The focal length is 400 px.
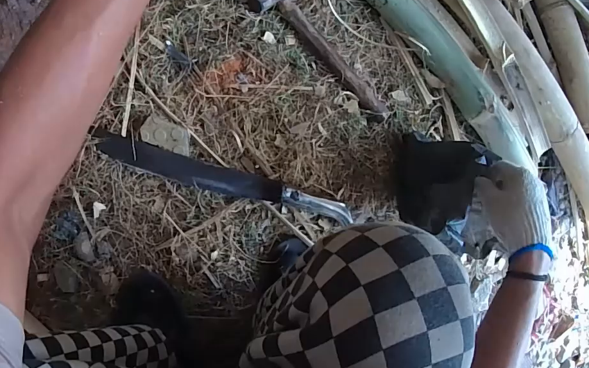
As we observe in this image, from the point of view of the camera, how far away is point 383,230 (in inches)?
9.21

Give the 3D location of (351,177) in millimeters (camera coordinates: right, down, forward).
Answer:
(90, -11, 622)

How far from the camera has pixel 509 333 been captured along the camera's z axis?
366 mm

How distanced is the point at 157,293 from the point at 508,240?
1.547ft

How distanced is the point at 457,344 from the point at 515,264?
256mm

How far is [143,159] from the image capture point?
21.09 inches

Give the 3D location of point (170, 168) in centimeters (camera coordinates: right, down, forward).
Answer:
(-17.8, -2.4, 55.0)

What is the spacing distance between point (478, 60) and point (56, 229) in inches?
31.25

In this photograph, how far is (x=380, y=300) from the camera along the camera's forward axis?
0.629 feet

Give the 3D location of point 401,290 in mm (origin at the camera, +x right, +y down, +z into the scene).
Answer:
(58, 54, 196)

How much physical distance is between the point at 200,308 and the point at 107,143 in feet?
0.930

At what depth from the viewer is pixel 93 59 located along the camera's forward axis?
0.217 m

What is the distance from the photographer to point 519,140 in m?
0.679

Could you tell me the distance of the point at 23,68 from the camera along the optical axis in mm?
183

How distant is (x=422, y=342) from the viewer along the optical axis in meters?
0.183

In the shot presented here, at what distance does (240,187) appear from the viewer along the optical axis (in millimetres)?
560
